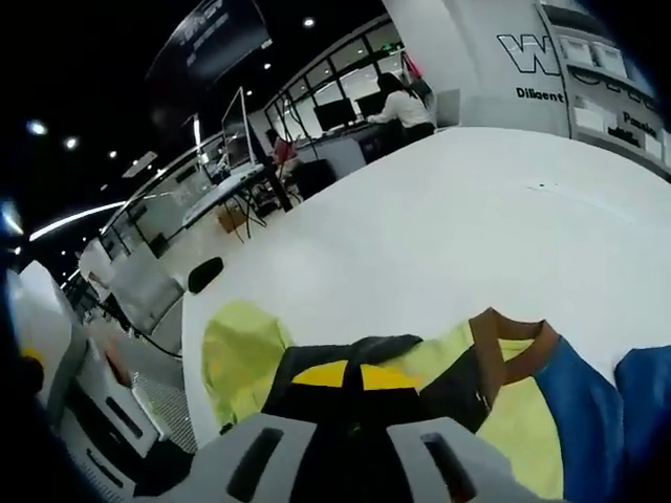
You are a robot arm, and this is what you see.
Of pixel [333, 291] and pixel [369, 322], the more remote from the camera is pixel [333, 291].
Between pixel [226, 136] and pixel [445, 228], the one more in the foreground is pixel [445, 228].
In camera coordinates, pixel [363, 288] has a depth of 23.1 centimetres.
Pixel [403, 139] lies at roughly 182.4 centimetres from the camera.
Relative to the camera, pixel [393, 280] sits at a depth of 22.4 centimetres.
